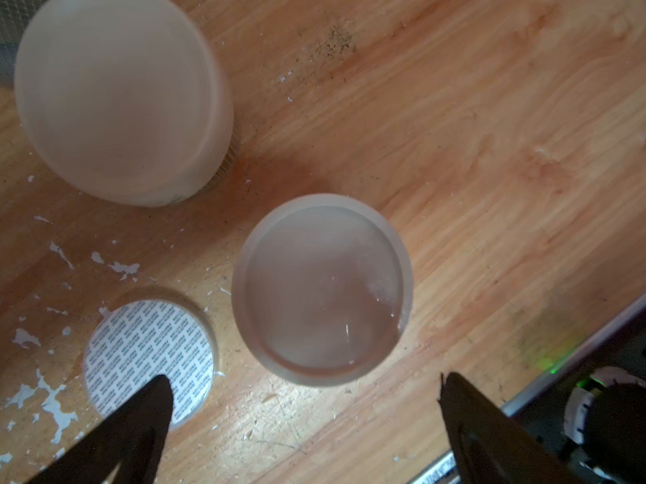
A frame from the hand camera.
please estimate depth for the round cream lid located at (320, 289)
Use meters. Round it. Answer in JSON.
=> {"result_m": 0.13}
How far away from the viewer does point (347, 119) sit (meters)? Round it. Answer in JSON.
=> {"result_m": 0.20}
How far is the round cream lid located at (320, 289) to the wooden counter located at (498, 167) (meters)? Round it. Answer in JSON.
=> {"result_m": 0.17}
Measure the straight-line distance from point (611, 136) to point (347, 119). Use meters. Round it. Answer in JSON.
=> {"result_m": 0.20}
